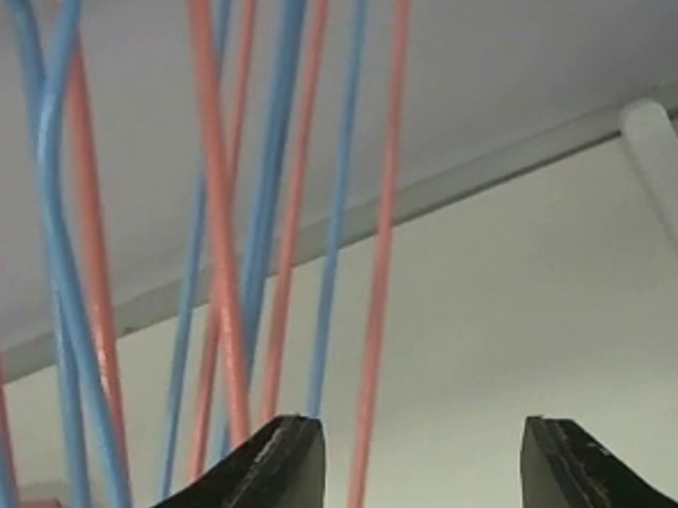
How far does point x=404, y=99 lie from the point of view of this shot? 57.2 cm.
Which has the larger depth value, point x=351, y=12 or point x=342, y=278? Point x=342, y=278.
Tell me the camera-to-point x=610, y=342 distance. 54.2 cm.
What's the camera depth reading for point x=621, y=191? 58.6 cm.
